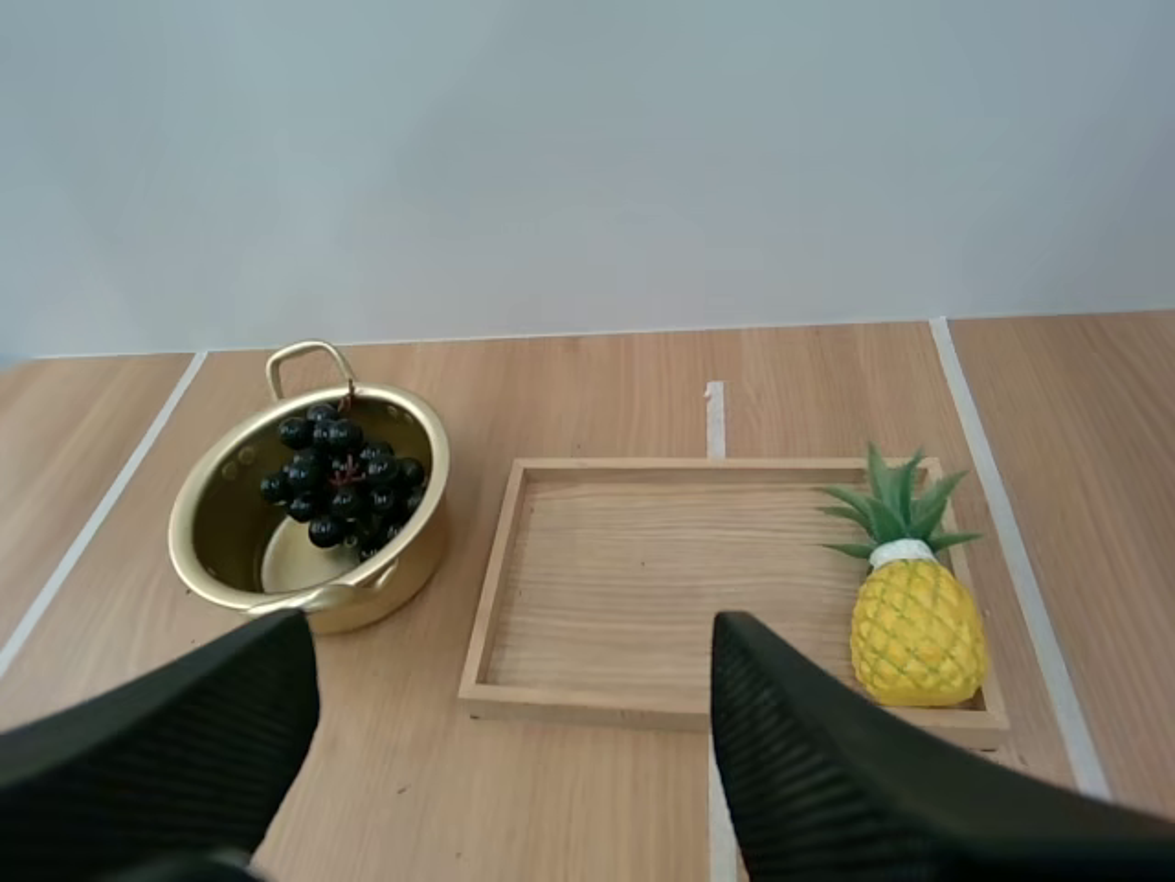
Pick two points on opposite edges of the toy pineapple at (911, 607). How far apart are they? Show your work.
Physical size ≈ 11.3 cm
Edge pixels: (891, 470), (927, 706)
Size in the image = √((927 - 891)² + (706 - 470)²) = 239 px
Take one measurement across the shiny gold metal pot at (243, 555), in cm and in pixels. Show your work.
Physical size ≈ 16.1 cm
Edge pixels: (219, 442), (433, 571)
Size in the image = √((433 - 219)² + (571 - 442)²) = 250 px
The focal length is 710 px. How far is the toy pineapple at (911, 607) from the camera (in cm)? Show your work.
Depth = focal length · physical size / size in the image = 710 · 11.3 / 239 = 33.6 cm
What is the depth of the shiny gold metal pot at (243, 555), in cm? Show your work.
Depth = focal length · physical size / size in the image = 710 · 16.1 / 250 = 45.7 cm
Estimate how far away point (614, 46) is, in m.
0.40
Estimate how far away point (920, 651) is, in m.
0.31
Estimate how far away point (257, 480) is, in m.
0.47
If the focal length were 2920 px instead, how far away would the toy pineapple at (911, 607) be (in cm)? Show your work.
Depth = focal length · physical size / size in the image = 2920 · 11.3 / 239 = 138.1 cm
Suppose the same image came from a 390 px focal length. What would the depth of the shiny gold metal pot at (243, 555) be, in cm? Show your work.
Depth = focal length · physical size / size in the image = 390 · 16.1 / 250 = 25.1 cm
